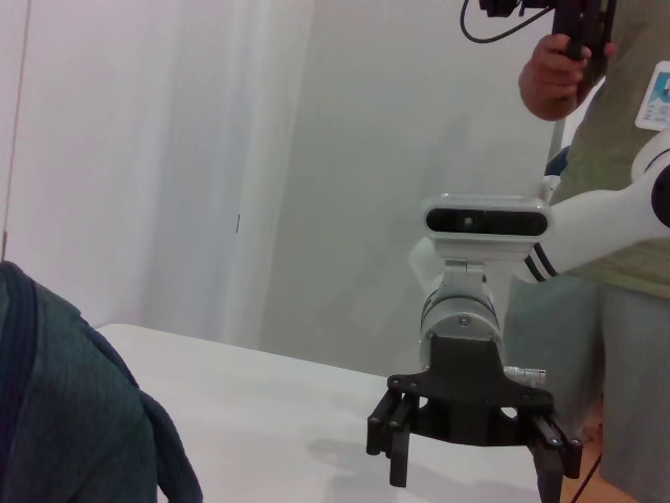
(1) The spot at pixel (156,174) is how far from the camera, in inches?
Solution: About 37.8 in.
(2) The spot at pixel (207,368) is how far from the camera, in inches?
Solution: About 32.6 in.
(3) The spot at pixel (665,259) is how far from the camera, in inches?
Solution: About 35.6 in.
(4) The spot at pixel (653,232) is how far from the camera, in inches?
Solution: About 22.9 in.
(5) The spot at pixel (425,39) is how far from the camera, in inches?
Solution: About 65.0 in.
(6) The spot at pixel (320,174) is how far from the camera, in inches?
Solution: About 66.0 in.
